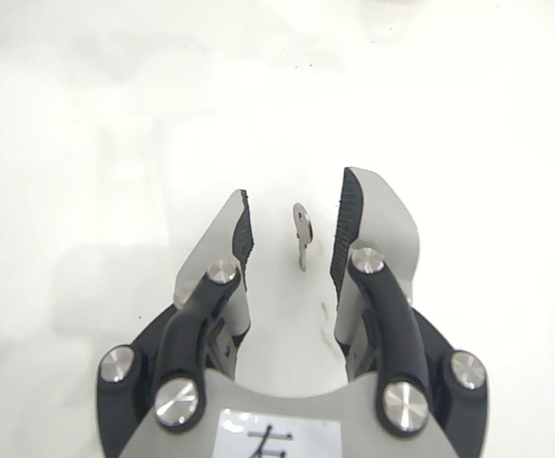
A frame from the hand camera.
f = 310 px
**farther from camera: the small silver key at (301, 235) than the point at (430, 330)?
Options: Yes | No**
Yes

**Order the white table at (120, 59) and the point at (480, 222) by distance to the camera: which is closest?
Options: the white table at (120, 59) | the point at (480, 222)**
the white table at (120, 59)

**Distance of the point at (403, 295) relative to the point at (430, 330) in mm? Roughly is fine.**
11 millimeters.

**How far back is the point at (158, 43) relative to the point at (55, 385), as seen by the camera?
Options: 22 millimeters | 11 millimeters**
22 millimeters

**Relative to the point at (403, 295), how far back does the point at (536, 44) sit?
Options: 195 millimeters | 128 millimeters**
128 millimeters

